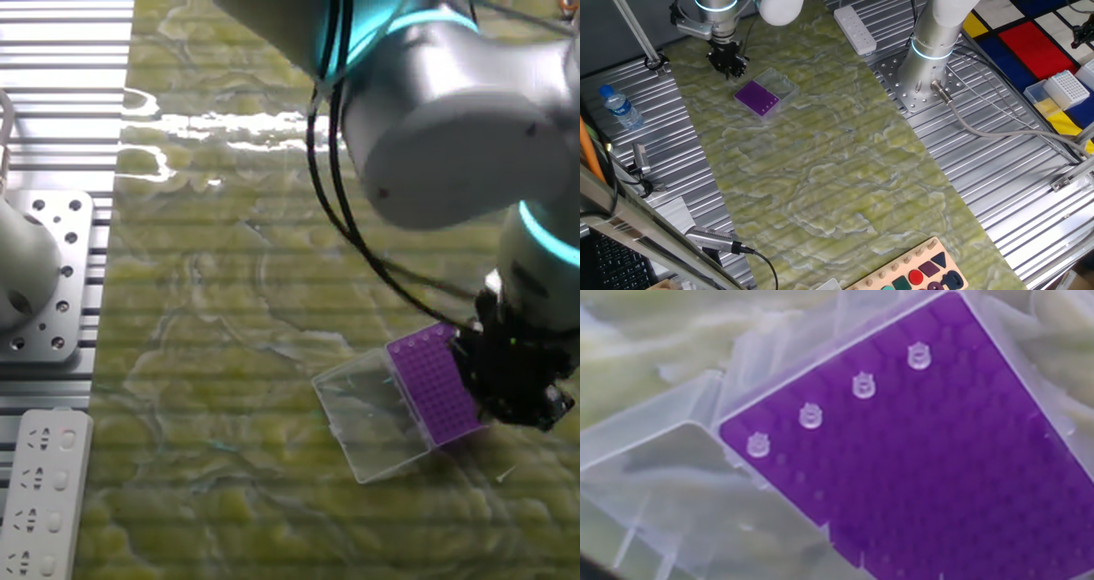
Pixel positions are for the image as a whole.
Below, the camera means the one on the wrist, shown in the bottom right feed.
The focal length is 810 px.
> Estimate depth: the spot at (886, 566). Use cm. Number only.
26.6
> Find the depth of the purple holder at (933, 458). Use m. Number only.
0.235
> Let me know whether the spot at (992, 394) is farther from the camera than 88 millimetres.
Yes.
